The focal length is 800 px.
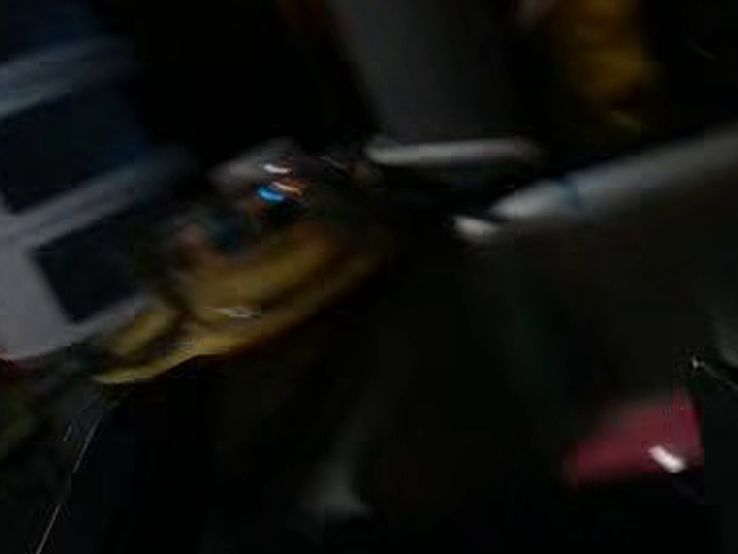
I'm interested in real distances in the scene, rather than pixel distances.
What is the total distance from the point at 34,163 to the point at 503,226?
35.8 centimetres

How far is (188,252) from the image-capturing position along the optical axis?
457 millimetres

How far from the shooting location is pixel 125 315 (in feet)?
2.132

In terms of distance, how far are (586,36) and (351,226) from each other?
266mm

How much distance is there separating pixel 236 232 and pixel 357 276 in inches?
2.85

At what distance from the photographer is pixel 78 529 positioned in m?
0.073

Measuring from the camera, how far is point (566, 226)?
543 millimetres

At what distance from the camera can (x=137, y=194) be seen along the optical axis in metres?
0.645

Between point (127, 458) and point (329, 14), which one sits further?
point (329, 14)

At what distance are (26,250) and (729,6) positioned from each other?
0.562 metres

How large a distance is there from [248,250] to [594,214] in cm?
25.0

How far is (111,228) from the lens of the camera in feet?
2.122

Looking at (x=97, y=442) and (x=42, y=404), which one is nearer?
(x=97, y=442)

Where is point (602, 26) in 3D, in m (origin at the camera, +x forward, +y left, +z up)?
(0.591, -0.174, 0.187)

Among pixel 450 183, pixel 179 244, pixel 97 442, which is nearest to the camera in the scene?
pixel 97 442

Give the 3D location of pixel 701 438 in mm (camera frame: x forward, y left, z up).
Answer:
(102, -43, -21)

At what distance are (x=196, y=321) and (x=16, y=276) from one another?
0.681 feet

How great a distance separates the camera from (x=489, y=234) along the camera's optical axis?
57.9 centimetres

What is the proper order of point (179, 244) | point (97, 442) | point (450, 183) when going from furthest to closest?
point (450, 183), point (179, 244), point (97, 442)

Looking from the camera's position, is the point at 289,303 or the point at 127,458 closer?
the point at 127,458

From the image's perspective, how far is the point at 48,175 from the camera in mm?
622

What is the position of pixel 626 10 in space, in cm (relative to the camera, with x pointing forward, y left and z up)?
(57.9, -18.8, 19.5)

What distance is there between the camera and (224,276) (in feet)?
1.506
